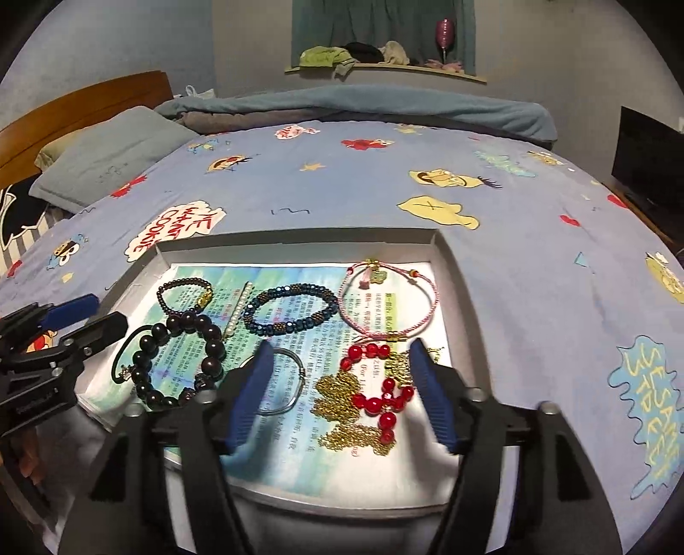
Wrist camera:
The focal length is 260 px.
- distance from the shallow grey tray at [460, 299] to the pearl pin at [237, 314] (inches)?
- about 6.3 inches
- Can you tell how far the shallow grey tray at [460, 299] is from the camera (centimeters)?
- about 15.1 centimeters
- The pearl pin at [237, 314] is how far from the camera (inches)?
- about 7.6 inches
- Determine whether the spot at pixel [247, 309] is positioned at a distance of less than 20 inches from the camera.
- yes
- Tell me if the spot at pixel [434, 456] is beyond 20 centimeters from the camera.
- no
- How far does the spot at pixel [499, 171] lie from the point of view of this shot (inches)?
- about 16.8 inches
